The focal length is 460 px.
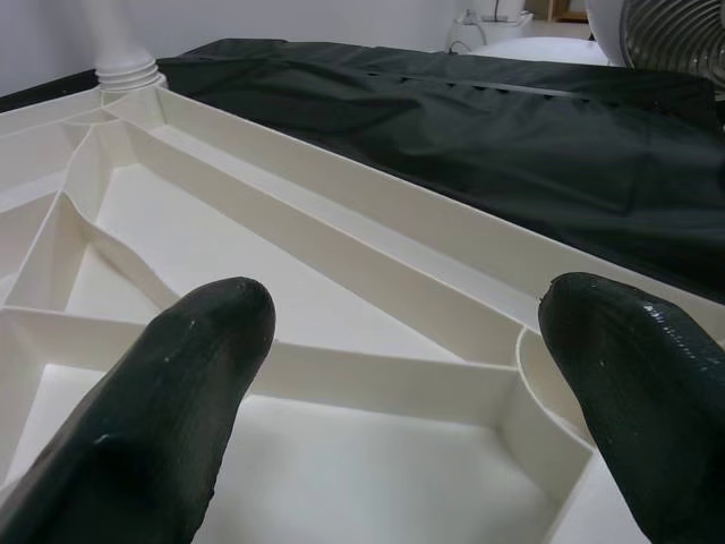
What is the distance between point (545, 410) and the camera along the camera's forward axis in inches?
5.33

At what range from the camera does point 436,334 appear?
18.3cm

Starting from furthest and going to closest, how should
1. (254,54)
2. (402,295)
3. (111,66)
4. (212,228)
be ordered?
(254,54) > (111,66) > (212,228) > (402,295)

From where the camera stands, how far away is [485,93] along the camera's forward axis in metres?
0.421

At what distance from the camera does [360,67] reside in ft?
1.611

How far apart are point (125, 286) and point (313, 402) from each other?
11.1cm

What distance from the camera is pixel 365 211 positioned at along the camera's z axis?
263 mm

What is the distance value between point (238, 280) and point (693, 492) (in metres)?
0.079

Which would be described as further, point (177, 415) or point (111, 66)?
point (111, 66)

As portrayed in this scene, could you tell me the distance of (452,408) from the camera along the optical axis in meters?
0.148

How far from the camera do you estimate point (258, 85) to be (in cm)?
45.0

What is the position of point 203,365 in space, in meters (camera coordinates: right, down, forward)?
(-0.025, 0.014, 0.068)

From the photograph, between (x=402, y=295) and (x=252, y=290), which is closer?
(x=252, y=290)

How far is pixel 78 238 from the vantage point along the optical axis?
0.753ft

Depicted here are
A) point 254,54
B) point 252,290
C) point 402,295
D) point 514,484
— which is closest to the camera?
point 252,290

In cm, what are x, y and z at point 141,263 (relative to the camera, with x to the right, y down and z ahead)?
(-10.3, -0.4, 20.3)

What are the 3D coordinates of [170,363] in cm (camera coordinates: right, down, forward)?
(-2.8, 1.3, 6.4)

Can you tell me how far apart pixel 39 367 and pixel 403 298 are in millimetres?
137

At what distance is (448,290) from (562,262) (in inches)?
2.08

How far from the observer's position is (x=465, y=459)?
0.140 meters

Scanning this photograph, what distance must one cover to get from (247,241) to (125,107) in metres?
0.228
